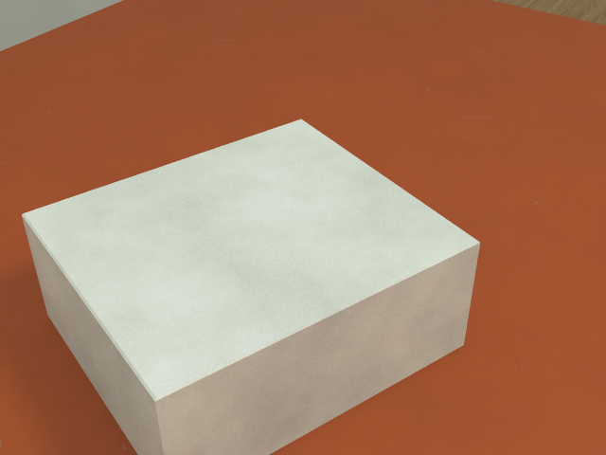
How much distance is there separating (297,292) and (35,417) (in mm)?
113

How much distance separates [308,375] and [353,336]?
2.1cm

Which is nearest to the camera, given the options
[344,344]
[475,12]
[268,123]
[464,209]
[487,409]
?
[344,344]

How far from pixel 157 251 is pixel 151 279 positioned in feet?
0.051

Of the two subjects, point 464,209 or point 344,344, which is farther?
point 464,209

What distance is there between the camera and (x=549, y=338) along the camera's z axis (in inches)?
13.04

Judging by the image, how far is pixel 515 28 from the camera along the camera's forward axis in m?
0.597

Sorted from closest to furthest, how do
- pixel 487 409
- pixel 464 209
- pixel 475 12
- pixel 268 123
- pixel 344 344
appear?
1. pixel 344 344
2. pixel 487 409
3. pixel 464 209
4. pixel 268 123
5. pixel 475 12

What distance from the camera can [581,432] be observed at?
0.292m

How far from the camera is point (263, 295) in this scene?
271 mm

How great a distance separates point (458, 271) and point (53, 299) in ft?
0.524

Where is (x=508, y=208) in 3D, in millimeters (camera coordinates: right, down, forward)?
(106, -10, 408)

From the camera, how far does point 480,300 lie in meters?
0.351

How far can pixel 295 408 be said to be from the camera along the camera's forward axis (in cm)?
27.9

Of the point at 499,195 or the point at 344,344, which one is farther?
the point at 499,195

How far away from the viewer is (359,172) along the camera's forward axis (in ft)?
1.094

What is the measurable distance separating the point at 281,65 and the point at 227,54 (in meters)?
0.043

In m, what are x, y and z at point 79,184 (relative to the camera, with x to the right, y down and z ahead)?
(-0.120, -0.023, 0.427)

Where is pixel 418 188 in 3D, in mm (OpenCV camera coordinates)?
(62, -21, 423)

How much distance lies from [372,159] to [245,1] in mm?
260

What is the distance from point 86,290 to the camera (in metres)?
0.273

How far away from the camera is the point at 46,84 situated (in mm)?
524
